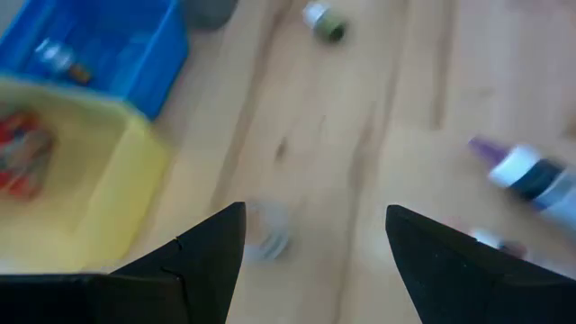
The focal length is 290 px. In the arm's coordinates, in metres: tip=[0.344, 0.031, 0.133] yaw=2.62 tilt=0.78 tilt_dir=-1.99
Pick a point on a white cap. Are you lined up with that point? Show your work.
White cap: at (523, 157)
Spot straight below the gripper: (321, 256)
Offset right in the image ~ 0.142 m
Offset up in the image ~ 0.058 m
Image right, in the arm's axes = (cos(yaw), sin(yaw)) = (cos(2.62), sin(2.62)) = (-0.867, 0.498)
Image up, in the arm's axes = (-sin(yaw), cos(yaw)) = (-0.498, -0.867)
Move = offset right * image right + offset up * image up = 0.142 * (-0.867, 0.498) + 0.058 * (-0.498, -0.867) = (-0.152, 0.020) m
New position = tip + move = (0.344, 0.031) + (-0.152, 0.020) = (0.192, 0.051) m
Distance to move = sqrt((-0.152)**2 + 0.020**2) = 0.153 m
Lined up (within 0.02 m)? 0.153 >= 0.02, so no
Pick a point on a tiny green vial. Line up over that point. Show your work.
Tiny green vial: at (327, 22)
Spot straight below the gripper: (321, 256)
Offset right in the image ~ 0.014 m
Offset up in the image ~ 0.204 m
Image right, in the arm's axes = (cos(yaw), sin(yaw)) = (cos(2.62), sin(2.62)) = (-0.867, 0.498)
Image up, in the arm's axes = (-sin(yaw), cos(yaw)) = (-0.498, -0.867)
Move = offset right * image right + offset up * image up = 0.014 * (-0.867, 0.498) + 0.204 * (-0.498, -0.867) = (-0.114, -0.170) m
New position = tip + move = (0.344, 0.031) + (-0.114, -0.170) = (0.230, -0.139) m
Distance to move = sqrt((-0.114)**2 + (-0.170)**2) = 0.205 m
Already lined up (within 0.02 m)? 0.205 >= 0.02, so no
